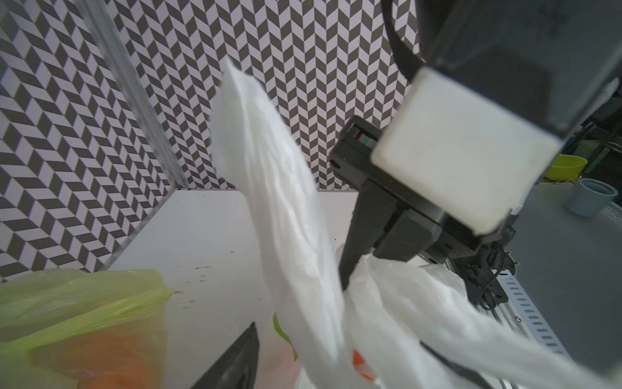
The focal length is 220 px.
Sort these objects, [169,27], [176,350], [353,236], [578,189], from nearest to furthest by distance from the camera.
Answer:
1. [353,236]
2. [176,350]
3. [169,27]
4. [578,189]

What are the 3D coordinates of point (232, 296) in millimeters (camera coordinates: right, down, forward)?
(-177, 155, 401)

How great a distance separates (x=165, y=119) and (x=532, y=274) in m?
0.910

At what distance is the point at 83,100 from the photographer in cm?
41.0

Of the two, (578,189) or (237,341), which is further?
(578,189)

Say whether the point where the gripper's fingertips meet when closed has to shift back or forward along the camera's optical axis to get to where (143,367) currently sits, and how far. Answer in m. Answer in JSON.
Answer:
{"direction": "forward", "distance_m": 0.170}

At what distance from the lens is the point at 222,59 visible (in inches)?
19.09

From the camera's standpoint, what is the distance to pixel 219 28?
0.452 m

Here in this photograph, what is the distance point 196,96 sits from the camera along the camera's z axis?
533mm

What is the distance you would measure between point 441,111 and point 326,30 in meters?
0.527

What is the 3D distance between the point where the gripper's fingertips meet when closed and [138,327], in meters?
0.310

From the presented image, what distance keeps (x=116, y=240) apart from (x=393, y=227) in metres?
0.607

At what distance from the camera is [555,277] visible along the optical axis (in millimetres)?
434

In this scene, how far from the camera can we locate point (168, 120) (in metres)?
0.565

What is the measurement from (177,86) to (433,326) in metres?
0.671

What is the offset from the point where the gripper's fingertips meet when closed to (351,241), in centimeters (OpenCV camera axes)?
(1.3, -3.3, 2.7)

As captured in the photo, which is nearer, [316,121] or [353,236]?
[353,236]

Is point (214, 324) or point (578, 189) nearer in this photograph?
point (214, 324)

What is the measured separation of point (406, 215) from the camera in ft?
0.368

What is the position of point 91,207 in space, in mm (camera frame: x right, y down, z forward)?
(-460, 0, 421)

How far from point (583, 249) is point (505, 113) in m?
0.705

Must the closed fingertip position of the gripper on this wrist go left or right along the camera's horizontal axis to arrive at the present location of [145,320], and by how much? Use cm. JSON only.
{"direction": "left", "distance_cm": 23.4}

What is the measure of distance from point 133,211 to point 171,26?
0.388 metres

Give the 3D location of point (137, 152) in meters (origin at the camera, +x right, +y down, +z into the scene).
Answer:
(-0.460, -0.125, 0.523)

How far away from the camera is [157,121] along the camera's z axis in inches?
21.73

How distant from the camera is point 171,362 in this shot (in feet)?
1.061

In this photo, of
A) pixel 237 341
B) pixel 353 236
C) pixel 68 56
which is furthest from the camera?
pixel 68 56
